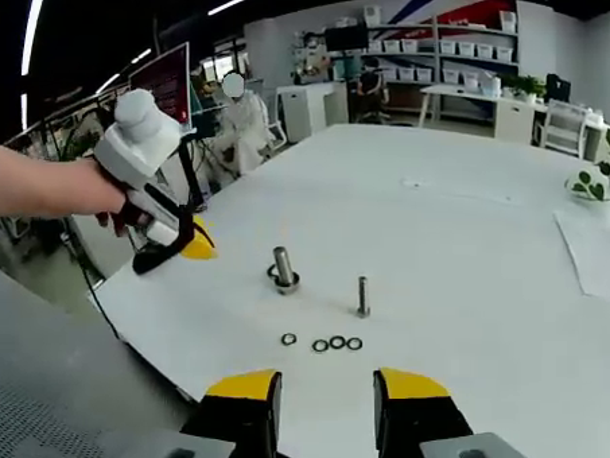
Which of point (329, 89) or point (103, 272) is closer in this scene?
point (103, 272)

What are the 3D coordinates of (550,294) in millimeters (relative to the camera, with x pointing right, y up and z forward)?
(357, -89, 289)

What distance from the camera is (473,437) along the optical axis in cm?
5.1

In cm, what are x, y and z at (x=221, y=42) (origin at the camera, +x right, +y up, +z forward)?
(-191.0, 425.0, 519.8)

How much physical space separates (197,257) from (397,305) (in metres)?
0.25

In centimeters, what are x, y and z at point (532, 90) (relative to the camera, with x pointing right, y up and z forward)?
(253.0, 163.0, 212.7)

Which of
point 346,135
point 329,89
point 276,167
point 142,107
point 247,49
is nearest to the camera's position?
point 142,107

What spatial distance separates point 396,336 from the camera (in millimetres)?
303

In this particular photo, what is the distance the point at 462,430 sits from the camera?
0.186ft

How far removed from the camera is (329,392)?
0.842ft

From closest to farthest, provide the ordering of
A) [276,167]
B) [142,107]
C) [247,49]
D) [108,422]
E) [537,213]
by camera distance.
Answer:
[142,107]
[108,422]
[537,213]
[276,167]
[247,49]

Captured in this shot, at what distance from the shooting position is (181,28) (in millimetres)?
4314

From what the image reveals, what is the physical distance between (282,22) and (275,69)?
116.7cm

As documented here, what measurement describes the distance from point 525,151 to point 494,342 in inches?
34.63

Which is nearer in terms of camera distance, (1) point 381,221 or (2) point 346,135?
(1) point 381,221

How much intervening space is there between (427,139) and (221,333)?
92.2cm

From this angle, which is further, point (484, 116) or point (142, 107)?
point (484, 116)

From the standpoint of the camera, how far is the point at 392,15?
429.8 cm

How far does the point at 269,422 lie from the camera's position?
0.233 feet

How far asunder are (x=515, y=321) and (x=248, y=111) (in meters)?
2.53

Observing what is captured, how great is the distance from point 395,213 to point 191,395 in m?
0.46

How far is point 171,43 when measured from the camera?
434.5 centimetres

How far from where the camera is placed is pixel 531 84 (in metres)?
2.10
